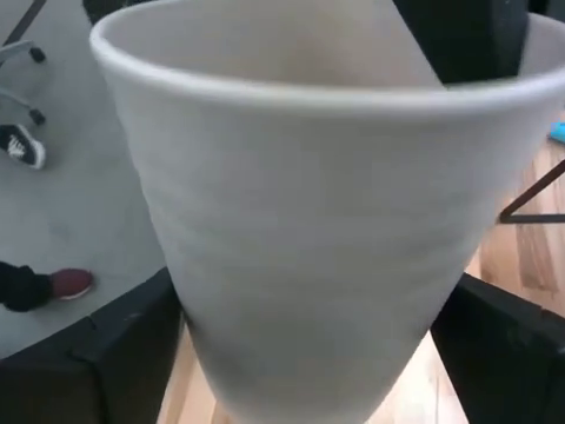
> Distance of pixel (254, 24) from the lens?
105 mm.
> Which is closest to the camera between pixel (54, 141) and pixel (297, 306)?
Pixel (297, 306).
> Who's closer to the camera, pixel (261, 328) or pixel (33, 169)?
Pixel (261, 328).
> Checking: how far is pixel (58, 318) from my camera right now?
1233 mm.
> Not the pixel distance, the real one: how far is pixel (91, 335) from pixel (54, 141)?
1814 mm.
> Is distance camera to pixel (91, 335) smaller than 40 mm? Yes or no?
No.
